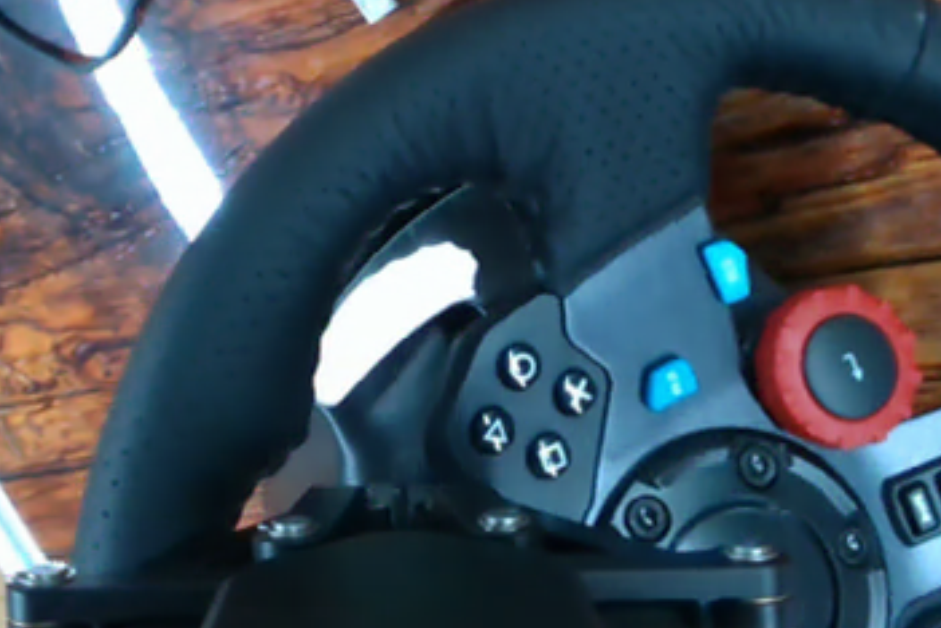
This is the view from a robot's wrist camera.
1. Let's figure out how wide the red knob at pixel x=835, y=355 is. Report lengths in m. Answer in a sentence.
To fit around the red knob at pixel x=835, y=355, the fingers should spread 0.035 metres.
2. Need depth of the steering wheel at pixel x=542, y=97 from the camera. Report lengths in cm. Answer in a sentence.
The distance between the lens and the steering wheel at pixel x=542, y=97 is 24.9 centimetres.
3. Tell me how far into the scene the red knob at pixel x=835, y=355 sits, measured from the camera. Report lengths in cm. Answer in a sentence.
The red knob at pixel x=835, y=355 lies at roughly 26.0 centimetres from the camera.
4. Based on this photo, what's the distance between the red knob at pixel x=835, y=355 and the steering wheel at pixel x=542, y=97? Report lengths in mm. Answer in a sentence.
The Euclidean distance from the red knob at pixel x=835, y=355 to the steering wheel at pixel x=542, y=97 measures 85 millimetres.
